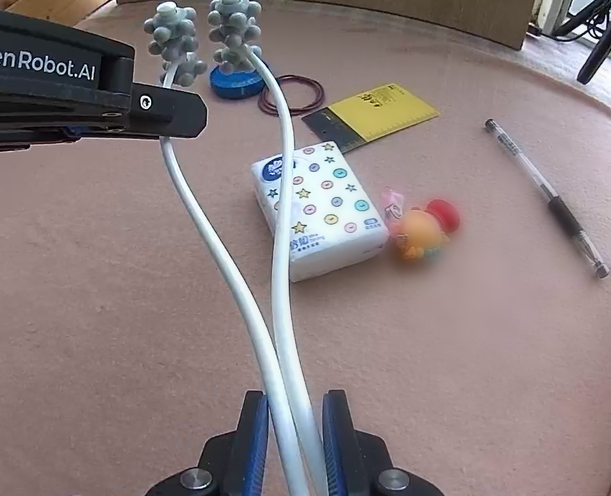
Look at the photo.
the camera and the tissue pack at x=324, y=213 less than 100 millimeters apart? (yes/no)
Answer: No
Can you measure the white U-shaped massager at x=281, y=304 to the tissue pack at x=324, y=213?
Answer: About 87 millimeters
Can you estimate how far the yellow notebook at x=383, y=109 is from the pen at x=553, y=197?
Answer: About 141 millimeters
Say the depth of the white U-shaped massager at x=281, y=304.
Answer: About 128 millimeters
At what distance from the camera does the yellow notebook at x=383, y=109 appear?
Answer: About 291 millimeters
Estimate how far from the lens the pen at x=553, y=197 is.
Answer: About 238 millimeters
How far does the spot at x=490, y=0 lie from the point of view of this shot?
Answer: About 343 millimeters
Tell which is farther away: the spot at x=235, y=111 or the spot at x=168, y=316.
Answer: The spot at x=235, y=111
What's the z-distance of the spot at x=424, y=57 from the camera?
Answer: About 340 millimeters
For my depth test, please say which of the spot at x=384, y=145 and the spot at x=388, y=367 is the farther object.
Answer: The spot at x=384, y=145
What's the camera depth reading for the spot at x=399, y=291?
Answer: About 212 millimeters
